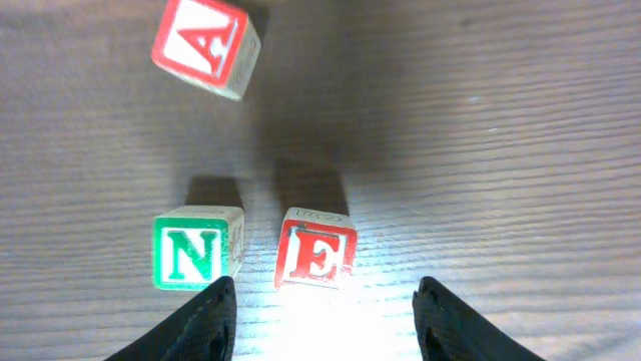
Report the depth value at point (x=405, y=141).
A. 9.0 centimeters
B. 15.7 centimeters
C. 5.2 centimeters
B. 15.7 centimeters

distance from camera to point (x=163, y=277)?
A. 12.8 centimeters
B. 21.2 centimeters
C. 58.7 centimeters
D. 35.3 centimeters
A. 12.8 centimeters

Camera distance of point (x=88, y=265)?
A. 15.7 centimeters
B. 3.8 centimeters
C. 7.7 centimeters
A. 15.7 centimeters

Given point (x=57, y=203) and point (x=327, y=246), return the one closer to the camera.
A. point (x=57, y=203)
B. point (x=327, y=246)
B. point (x=327, y=246)

